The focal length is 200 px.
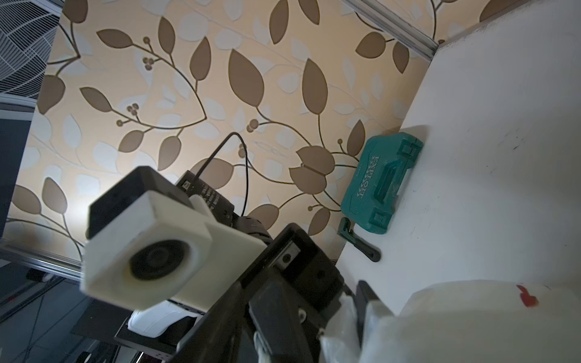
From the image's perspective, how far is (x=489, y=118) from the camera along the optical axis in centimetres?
36.2

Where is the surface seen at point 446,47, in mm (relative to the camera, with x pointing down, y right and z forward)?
(-328, 405, 546)

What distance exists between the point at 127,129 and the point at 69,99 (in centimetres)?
15.3

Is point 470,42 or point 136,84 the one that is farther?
point 136,84

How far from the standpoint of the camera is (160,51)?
1.869 feet

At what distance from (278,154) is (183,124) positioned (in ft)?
0.966

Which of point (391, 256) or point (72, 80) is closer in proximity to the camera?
point (391, 256)

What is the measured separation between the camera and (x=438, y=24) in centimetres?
56.3

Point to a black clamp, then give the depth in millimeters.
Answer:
(359, 242), 556 millimeters

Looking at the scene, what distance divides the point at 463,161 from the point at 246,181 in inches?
21.68

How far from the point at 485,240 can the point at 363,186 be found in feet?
0.992

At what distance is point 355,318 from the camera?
3.76 inches

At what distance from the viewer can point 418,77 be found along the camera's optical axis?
2.191 ft

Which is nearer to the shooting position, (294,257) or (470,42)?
(294,257)

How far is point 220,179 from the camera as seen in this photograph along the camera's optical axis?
0.649 m

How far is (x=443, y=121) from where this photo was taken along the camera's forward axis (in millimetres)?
461

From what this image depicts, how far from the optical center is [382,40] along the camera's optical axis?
0.636 metres

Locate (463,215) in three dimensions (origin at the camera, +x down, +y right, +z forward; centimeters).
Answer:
(5.9, 28.3, 34.2)
